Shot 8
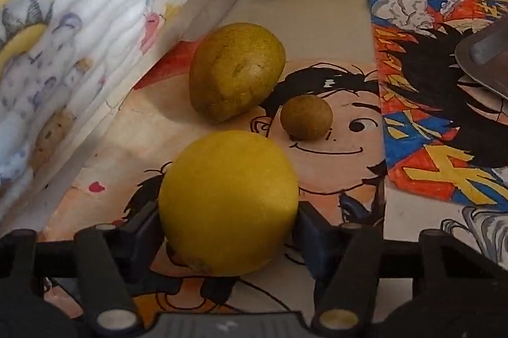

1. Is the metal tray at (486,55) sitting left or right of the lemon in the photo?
right
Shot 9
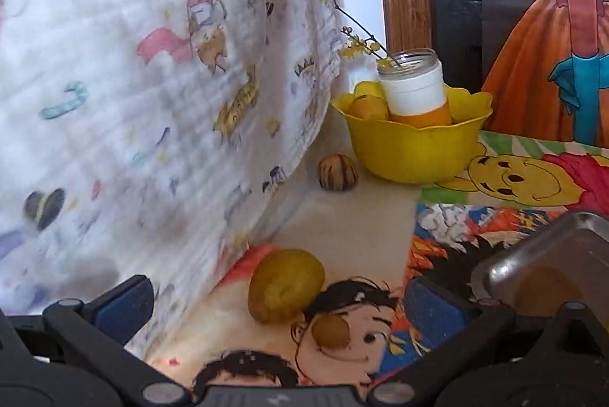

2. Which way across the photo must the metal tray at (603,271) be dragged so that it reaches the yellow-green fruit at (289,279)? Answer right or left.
left
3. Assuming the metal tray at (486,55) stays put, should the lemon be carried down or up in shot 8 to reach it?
up
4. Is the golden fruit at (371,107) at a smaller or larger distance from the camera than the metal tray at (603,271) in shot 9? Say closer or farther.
farther
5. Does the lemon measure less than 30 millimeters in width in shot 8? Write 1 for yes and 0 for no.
0
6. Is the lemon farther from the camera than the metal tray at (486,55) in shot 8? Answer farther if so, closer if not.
closer
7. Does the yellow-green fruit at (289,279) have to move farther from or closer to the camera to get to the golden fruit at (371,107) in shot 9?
farther
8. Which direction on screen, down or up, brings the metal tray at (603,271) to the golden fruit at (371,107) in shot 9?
up
